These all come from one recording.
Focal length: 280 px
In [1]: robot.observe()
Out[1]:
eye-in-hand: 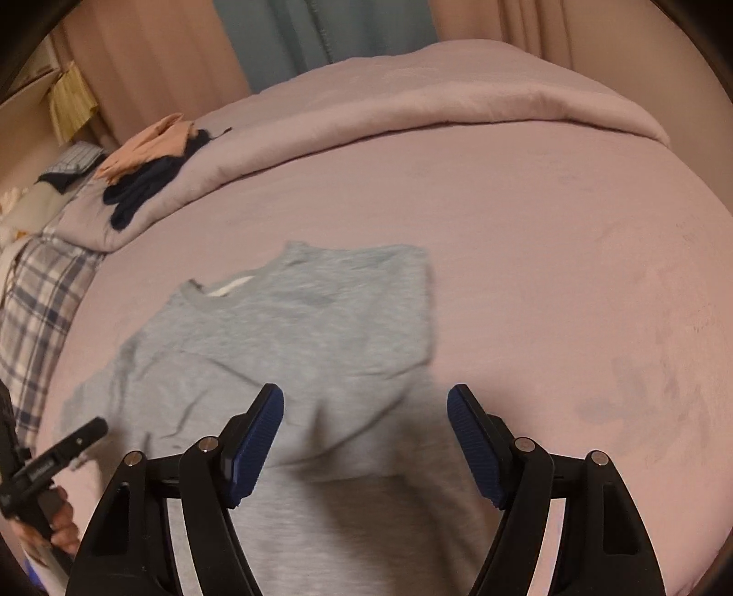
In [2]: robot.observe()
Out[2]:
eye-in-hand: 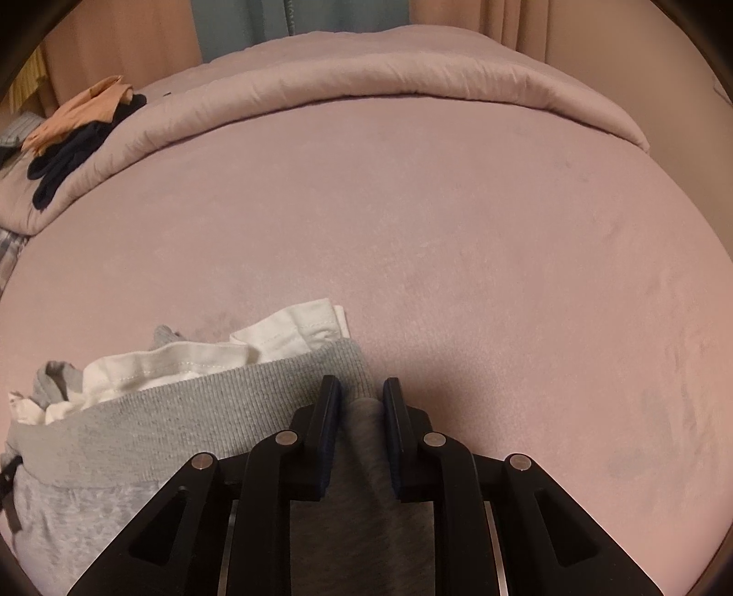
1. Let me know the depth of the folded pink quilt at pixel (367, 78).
I'd say 28.4 centimetres.
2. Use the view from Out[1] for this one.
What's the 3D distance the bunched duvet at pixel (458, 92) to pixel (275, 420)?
Just about 51.6 centimetres.
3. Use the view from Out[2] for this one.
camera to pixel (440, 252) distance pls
It's about 15.9 centimetres away.
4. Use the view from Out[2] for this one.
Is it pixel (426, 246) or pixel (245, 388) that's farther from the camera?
Looks like pixel (426, 246).
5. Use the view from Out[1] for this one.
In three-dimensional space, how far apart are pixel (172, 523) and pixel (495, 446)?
Roughly 25.8 centimetres in a straight line.
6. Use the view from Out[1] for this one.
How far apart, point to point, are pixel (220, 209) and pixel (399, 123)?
Straight line: 34.0 centimetres.
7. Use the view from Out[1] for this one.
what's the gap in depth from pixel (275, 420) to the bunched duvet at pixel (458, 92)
The bunched duvet at pixel (458, 92) sits 24.5 centimetres further back.
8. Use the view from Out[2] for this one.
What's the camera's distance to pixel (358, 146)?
23.4 centimetres, roughly.
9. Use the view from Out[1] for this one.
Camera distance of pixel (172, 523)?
About 14.9 centimetres.
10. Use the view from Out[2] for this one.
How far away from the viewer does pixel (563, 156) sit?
Somewhere near 23.2 centimetres.
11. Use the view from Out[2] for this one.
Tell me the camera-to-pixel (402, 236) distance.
16.7 centimetres, roughly.
